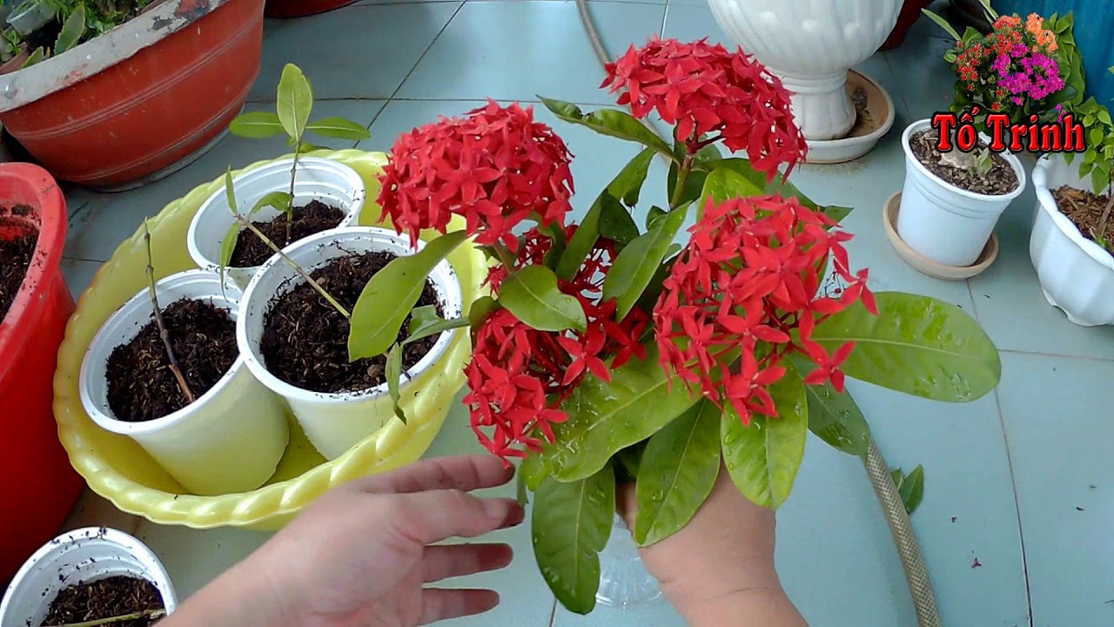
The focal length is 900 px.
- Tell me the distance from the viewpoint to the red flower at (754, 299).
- Approx. 34.8 centimeters.
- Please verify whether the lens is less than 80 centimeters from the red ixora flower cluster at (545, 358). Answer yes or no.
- Yes.
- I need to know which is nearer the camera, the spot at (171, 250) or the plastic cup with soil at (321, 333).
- The plastic cup with soil at (321, 333).
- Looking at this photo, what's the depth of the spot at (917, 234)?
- Approx. 82.5 centimeters.
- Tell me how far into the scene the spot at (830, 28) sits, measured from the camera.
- Approx. 82.0 centimeters.
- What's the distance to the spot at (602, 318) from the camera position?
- Approx. 42.6 centimeters.
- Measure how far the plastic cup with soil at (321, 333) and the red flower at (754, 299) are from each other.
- Approx. 39.4 centimeters.
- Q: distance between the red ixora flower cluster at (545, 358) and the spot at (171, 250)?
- Approx. 47.0 centimeters.
